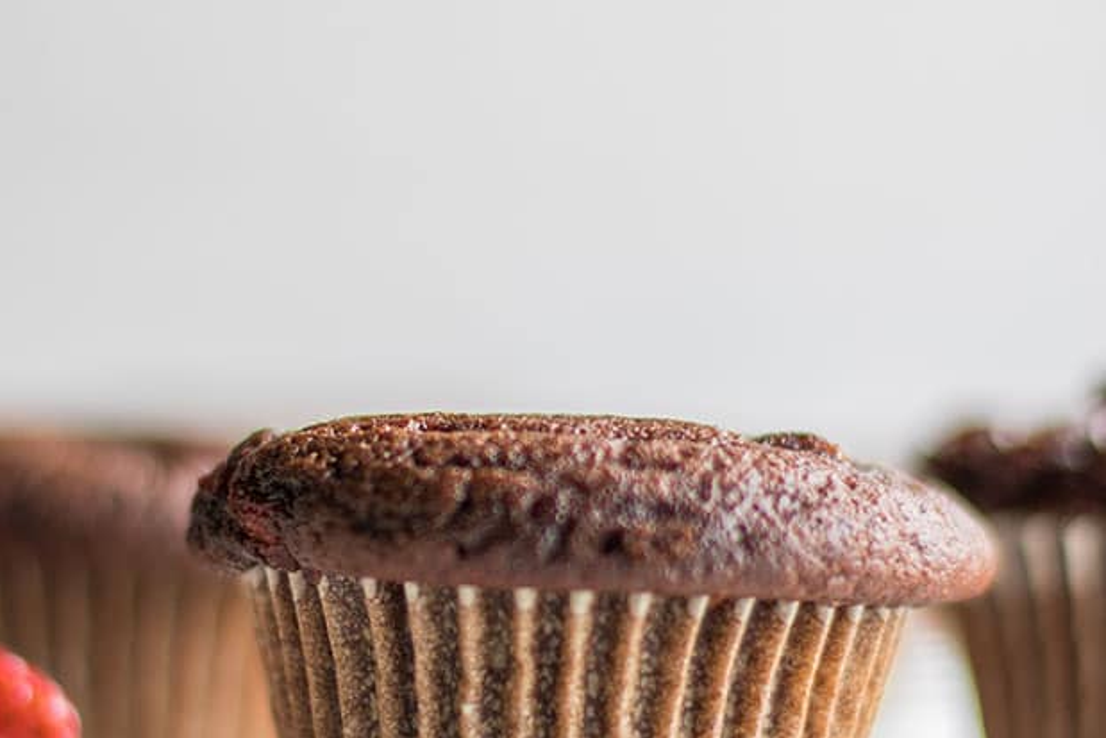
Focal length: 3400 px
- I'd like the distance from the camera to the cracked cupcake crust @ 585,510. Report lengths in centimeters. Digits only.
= 33.1
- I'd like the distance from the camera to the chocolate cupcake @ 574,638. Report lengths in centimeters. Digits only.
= 34.7
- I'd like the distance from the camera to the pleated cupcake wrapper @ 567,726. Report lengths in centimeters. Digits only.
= 35.3
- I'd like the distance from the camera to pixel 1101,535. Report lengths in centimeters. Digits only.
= 41.5
